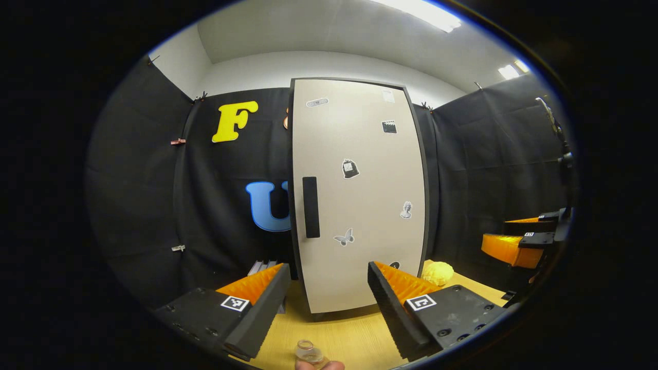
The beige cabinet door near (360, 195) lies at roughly 39.7cm from the camera.
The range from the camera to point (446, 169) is 102.2cm.
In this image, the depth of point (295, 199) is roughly 38.4cm.
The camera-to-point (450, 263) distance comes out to 96.5cm.
